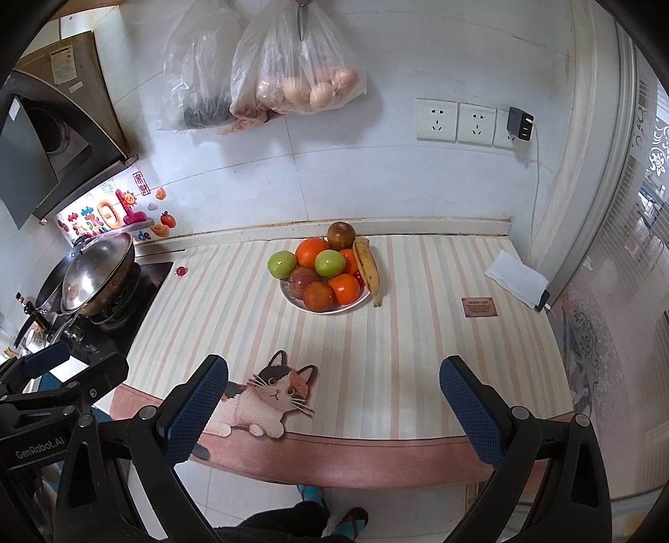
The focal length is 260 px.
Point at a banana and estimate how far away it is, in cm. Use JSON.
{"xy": [368, 263], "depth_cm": 46.1}
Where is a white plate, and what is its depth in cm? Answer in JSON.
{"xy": [349, 307], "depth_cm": 47.2}
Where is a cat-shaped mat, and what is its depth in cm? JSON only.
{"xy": [268, 397], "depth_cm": 40.7}
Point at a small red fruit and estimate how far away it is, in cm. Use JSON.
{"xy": [181, 270], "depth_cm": 65.6}
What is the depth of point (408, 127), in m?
0.440
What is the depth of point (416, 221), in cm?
60.8
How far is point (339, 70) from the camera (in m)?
0.312
